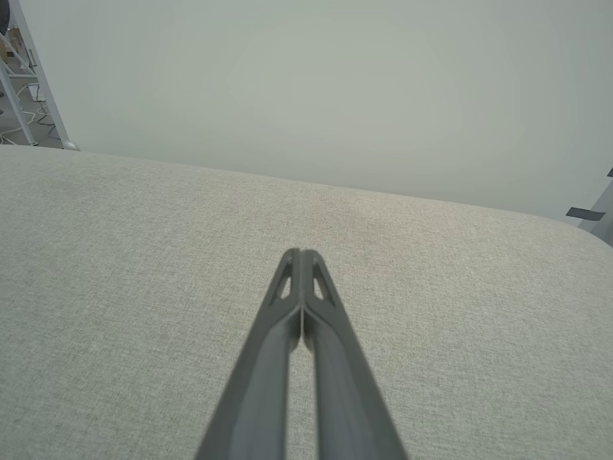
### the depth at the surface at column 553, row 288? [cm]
About 32.6 centimetres.

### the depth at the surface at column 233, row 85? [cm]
About 59.3 centimetres.

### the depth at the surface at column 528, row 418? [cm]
About 21.7 centimetres.

